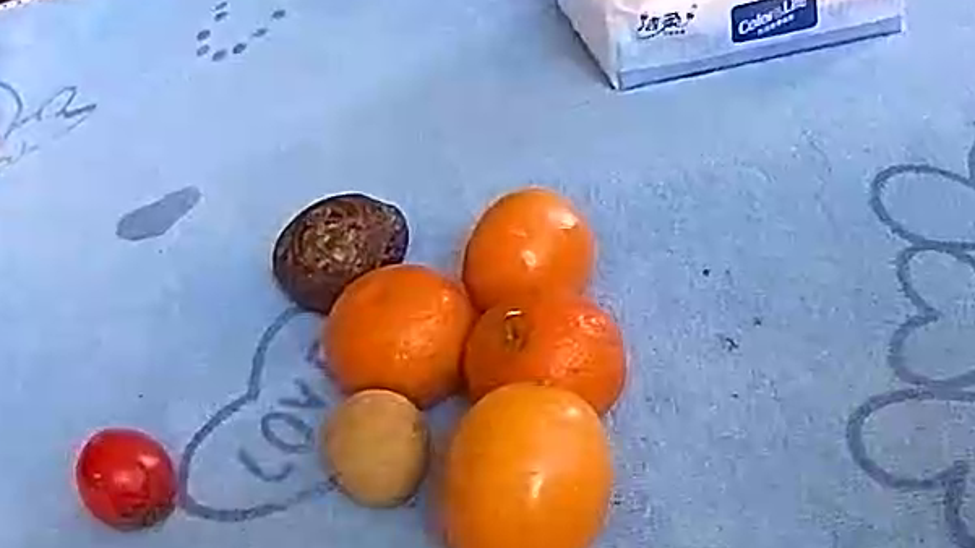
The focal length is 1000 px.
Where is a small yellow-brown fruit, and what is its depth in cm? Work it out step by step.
Position in the image: (375, 436)
Edges: (374, 389), (374, 505)
Size in pixels = 505 - 389 = 116 px
Actual size ≈ 2.7 cm
Distance from the camera = focal length * actual size / size in pixels = 1000 * 2.7 / 116 = 23.3 cm
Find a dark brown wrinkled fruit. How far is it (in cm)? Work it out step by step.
Position in the image: (339, 240)
Edges: (279, 284), (394, 208)
Size in pixels = sqrt((394 - 279)^2 + (284 - 208)^2) = 138 px
Actual size ≈ 4.1 cm
Distance from the camera = focal length * actual size / size in pixels = 1000 * 4.1 / 138 = 29.7 cm
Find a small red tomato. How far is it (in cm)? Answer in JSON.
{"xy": [122, 474], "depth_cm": 22.8}
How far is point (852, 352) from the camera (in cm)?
25.7
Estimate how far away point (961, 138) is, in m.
0.317
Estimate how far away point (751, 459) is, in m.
0.235
